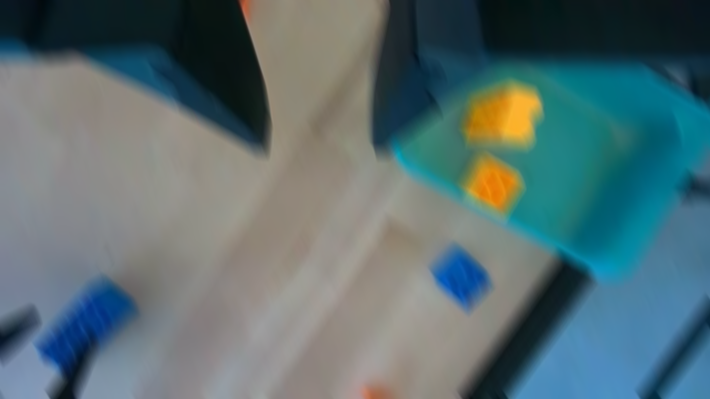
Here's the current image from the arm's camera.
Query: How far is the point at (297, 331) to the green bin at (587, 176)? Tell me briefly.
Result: ~278 mm
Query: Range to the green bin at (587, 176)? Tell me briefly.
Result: 301 mm from the camera.
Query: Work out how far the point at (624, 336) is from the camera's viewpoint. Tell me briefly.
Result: Somewhere near 1299 mm.
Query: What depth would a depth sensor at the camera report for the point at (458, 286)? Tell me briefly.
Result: That's 282 mm.
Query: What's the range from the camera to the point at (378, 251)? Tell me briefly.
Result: 297 mm.
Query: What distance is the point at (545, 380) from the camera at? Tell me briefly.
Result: Depth: 1301 mm.
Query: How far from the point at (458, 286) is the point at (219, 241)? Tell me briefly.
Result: My estimate is 193 mm.
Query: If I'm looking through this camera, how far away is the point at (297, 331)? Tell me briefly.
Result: It's 301 mm away.
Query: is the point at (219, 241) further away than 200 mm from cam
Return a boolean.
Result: true
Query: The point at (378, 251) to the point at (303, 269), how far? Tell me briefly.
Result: About 64 mm.
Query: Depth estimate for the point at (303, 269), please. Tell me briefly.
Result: That's 294 mm.
